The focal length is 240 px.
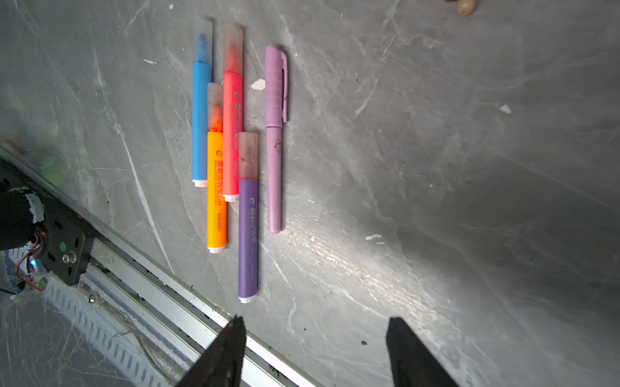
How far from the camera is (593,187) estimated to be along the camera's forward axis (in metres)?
0.14

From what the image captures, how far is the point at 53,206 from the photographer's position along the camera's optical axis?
285mm

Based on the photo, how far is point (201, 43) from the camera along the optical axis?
0.20m

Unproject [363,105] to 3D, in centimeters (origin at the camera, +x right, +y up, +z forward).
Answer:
(4.0, 6.0, 17.4)

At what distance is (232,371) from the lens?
3.26 inches

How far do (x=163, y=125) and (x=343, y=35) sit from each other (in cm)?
18.5

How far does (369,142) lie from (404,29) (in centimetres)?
7.5

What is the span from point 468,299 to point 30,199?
0.45m

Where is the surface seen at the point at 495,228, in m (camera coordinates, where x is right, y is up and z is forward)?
(0.119, -0.021, 0.153)

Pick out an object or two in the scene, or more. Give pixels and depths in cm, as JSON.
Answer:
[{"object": "metal rail", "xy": [163, 282], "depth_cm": 25.2}, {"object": "pink capped pen", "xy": [274, 143], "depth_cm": 18.6}]

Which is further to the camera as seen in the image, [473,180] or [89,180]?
[89,180]

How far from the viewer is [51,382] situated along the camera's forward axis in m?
0.30

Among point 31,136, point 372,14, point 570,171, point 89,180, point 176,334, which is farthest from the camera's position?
point 31,136

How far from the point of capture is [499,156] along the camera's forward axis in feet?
0.49

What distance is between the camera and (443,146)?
0.16 metres

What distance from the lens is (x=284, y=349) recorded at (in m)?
0.21

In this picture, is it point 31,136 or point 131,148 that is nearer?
point 131,148

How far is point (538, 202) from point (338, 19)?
176 mm
